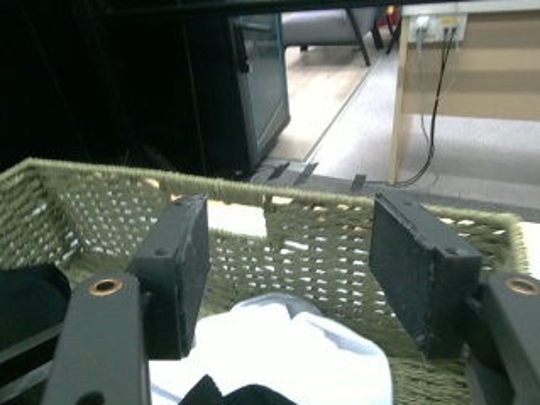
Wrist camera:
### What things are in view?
Green basket, white cloth, black gripper, wooden desk, dark cabinet, chair, cables

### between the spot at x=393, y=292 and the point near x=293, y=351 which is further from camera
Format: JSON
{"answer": "point near x=293, y=351"}

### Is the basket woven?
Yes, it is woven.

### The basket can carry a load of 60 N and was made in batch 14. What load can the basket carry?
The basket can carry a load of 60 N.

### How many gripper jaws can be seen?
There are two gripper jaws in view.

